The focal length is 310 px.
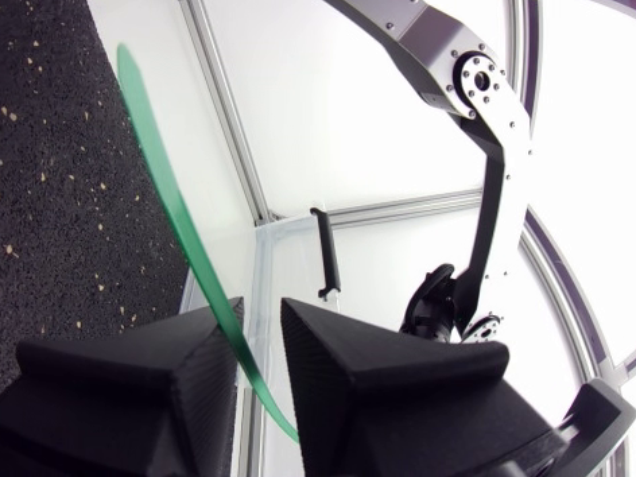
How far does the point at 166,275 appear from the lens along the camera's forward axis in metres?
0.300

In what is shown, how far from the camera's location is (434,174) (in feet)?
2.723

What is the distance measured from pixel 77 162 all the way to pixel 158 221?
0.129 meters

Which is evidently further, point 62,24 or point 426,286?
point 426,286

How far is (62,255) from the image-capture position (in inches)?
6.06

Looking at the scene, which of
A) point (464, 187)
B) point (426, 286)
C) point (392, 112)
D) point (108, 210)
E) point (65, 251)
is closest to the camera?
point (65, 251)

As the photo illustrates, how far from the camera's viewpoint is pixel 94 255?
19.0 centimetres

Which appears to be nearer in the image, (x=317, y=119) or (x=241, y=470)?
(x=241, y=470)

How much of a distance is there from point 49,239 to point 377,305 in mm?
665

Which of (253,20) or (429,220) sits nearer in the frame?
(253,20)

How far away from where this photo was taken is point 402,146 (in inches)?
29.85

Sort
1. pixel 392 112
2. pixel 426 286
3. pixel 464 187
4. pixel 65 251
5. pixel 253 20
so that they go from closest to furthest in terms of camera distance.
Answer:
1. pixel 65 251
2. pixel 426 286
3. pixel 253 20
4. pixel 392 112
5. pixel 464 187

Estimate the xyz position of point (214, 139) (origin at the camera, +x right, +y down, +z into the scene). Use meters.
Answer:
(-0.207, -0.204, 0.579)

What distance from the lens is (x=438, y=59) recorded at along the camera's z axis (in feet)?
0.548

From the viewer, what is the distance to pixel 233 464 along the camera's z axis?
399 mm

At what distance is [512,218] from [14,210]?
38.2 centimetres

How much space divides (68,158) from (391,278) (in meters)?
0.714

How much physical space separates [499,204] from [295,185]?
634mm

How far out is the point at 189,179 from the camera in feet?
1.400

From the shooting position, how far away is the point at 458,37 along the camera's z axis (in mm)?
158

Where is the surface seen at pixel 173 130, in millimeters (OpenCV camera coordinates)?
(-203, -155, 381)

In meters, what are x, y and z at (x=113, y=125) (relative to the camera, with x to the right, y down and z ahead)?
(-0.185, -0.105, 0.223)

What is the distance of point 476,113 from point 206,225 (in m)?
0.426
